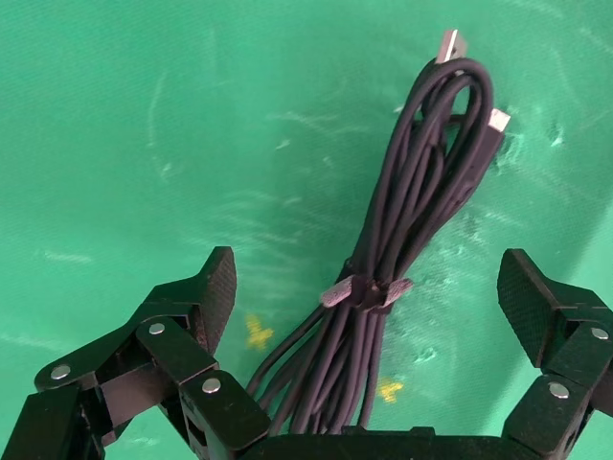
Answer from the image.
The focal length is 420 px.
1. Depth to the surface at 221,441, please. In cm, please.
7.4 cm
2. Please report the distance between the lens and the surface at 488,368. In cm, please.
18.6 cm
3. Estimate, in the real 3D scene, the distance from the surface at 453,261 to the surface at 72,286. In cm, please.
16.6 cm
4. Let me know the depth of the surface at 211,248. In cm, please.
18.3 cm
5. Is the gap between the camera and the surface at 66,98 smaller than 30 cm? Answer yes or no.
yes
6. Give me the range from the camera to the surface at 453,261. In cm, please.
17.9 cm
